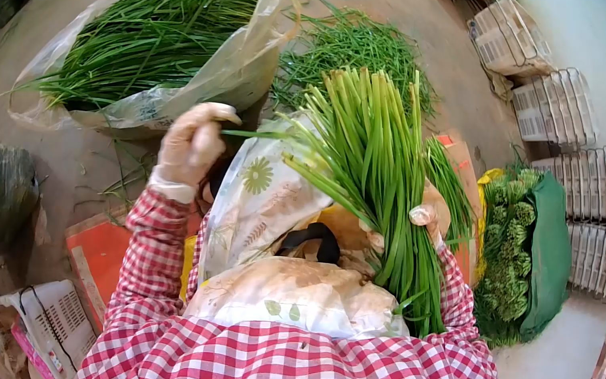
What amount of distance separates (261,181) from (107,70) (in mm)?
399

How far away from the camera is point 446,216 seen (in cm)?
40.3

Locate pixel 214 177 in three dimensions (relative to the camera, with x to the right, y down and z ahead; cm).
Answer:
(-24.9, -3.8, 65.9)

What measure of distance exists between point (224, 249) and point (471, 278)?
127.1cm

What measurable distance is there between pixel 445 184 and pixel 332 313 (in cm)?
54.8

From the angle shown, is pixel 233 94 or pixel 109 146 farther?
pixel 109 146

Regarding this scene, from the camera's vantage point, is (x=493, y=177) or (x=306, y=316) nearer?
(x=306, y=316)

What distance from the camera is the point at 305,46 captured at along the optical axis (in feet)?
2.65

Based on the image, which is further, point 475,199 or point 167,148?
point 475,199

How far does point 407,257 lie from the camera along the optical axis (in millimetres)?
264

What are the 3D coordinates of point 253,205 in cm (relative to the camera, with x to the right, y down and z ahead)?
(-8.9, 2.8, 43.0)

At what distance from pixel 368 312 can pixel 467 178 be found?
65.2 cm

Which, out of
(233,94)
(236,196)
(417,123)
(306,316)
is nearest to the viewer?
(306,316)

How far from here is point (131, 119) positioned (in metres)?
0.34

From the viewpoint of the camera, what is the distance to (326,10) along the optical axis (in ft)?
2.79

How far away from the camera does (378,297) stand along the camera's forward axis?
24.3cm

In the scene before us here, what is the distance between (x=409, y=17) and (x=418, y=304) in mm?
1370

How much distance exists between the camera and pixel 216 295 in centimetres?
22.8

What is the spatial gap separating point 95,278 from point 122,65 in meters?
0.72

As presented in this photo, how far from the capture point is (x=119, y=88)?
0.35 meters

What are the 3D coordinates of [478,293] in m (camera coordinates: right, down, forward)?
(0.979, 0.550, 1.009)

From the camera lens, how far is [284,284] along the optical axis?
0.758 ft

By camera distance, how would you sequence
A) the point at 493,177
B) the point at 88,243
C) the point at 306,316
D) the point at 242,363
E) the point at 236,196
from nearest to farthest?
the point at 242,363, the point at 306,316, the point at 236,196, the point at 88,243, the point at 493,177
